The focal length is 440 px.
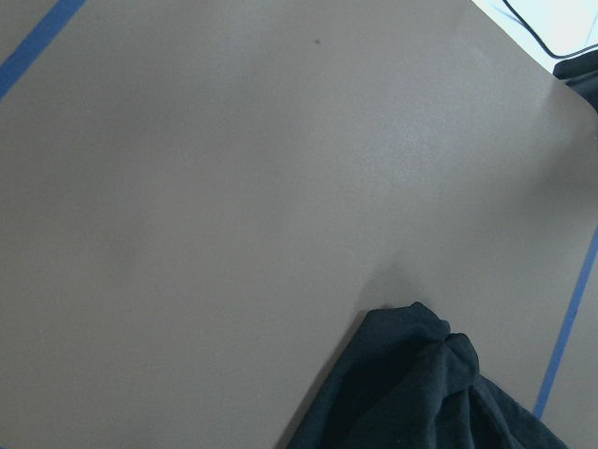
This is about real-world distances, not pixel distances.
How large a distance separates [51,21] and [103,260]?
12.7 centimetres

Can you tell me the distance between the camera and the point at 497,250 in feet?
1.05

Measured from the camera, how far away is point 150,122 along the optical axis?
0.793 feet

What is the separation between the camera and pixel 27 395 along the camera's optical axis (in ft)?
0.68

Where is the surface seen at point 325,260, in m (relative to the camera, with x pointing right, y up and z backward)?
(0.016, -0.022, -0.270)

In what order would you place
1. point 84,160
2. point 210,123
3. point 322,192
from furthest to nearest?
point 322,192
point 210,123
point 84,160

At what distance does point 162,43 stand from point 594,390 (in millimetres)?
399

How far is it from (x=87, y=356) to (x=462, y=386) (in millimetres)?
214

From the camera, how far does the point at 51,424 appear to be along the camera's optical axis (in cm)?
21.0

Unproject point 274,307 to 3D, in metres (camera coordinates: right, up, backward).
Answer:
(-0.014, -0.048, -0.256)

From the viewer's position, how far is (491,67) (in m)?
0.34

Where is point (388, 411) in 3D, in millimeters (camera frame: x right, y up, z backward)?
(51, -105, -247)

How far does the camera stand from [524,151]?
341 millimetres

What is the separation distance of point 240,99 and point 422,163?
0.432ft

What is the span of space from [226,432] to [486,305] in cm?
19.6

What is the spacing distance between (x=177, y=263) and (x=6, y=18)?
0.15 meters

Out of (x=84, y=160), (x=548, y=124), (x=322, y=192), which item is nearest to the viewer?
(x=84, y=160)

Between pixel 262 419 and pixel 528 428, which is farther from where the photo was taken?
pixel 528 428

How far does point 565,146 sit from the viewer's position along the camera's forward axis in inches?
14.09

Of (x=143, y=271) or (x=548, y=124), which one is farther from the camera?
(x=548, y=124)

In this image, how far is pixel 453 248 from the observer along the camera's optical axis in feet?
1.00

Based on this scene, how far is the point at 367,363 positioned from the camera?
258 millimetres

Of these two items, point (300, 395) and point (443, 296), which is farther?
point (443, 296)
